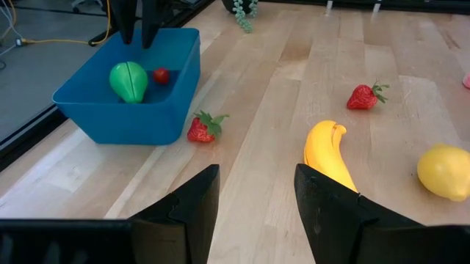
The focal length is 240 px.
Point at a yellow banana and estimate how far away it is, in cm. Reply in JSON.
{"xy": [328, 153], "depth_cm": 21.9}
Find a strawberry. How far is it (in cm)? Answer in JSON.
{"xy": [203, 126], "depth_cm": 25.8}
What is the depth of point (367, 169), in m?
0.241
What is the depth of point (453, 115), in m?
0.296
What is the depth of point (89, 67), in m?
0.284
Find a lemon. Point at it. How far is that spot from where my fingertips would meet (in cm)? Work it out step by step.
Where the fingertips would meet: at (259, 175), depth: about 11.0 cm
Lemon: at (446, 171), depth: about 19.9 cm
Ahead = object depth - fingertip depth = 19.9 - 11.0 = 8.9 cm
Right of the fingertips: about 16.7 cm
Down from the fingertips: about 1.2 cm
Distance = sqrt(ahead^2 + right^2 + down^2) = sqrt(8.9^2 + 16.7^2 + 1.2^2) = 19.0 cm
